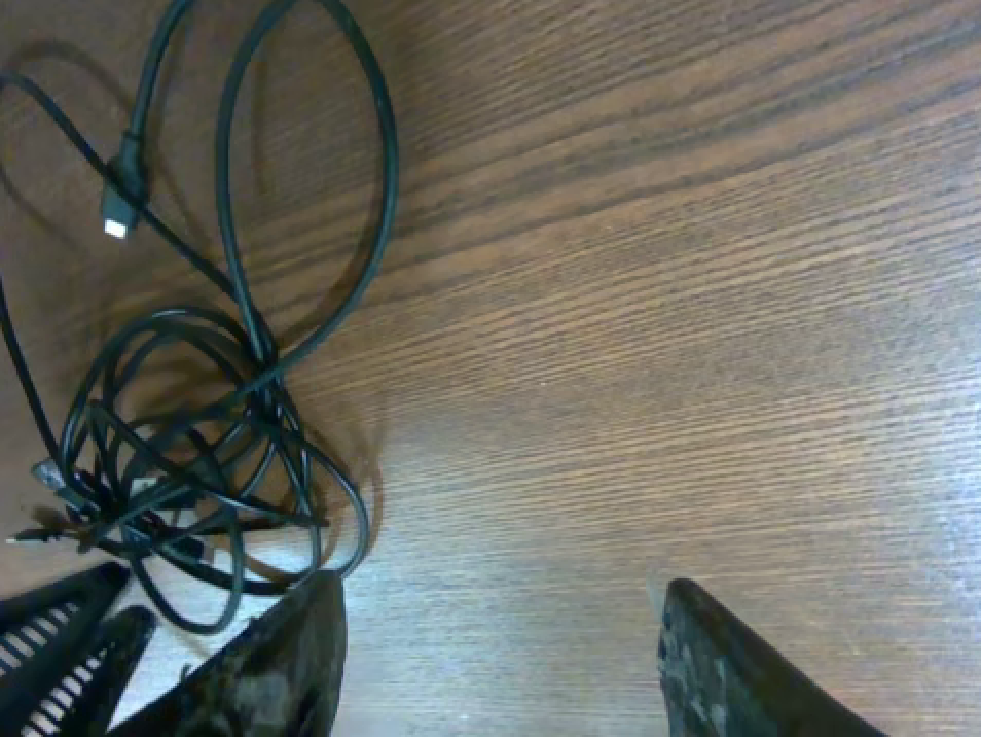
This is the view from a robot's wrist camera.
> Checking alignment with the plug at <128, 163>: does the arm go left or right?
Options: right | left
left
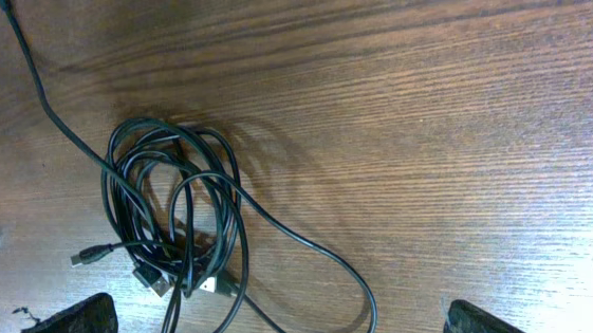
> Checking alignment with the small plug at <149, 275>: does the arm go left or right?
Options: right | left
left
